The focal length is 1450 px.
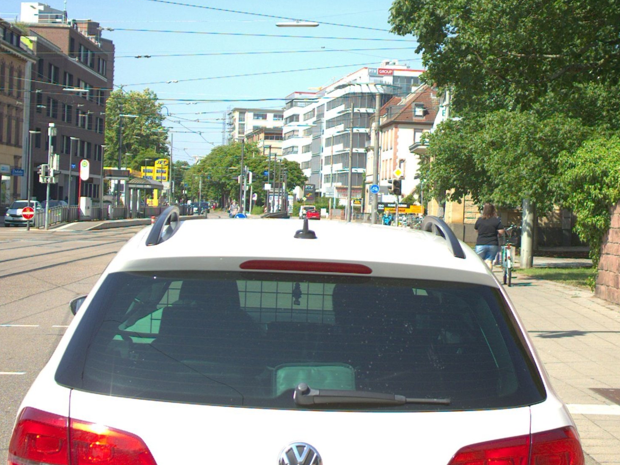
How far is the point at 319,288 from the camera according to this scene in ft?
12.9

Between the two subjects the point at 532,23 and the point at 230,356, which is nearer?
the point at 230,356

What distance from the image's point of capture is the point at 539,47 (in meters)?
26.4

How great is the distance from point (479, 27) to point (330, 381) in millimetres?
22413

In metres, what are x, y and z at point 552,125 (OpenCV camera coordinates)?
(6.45, -2.83, 38.49)

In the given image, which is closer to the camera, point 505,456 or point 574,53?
point 505,456

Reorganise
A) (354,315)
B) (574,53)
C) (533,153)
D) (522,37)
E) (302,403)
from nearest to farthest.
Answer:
(302,403) → (354,315) → (522,37) → (574,53) → (533,153)

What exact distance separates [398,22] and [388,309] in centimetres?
2608

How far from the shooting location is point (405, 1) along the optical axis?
1091 inches

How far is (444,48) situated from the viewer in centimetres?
2805

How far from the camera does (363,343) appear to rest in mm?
3899

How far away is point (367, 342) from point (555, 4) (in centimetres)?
2280

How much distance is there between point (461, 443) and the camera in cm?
369

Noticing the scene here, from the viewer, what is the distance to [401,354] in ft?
12.3

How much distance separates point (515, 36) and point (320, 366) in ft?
72.7

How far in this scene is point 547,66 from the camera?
2921cm

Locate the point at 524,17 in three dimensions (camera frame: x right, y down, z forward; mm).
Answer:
(3774, -3741, 25358)

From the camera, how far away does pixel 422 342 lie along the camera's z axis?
3.81 meters

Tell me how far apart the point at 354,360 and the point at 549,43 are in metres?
24.9

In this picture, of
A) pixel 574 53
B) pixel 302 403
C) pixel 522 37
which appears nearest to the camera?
pixel 302 403

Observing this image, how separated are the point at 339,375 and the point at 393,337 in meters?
0.24

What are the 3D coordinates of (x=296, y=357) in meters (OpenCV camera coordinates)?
(-0.04, 0.32, 3.68)

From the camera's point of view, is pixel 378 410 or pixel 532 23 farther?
pixel 532 23
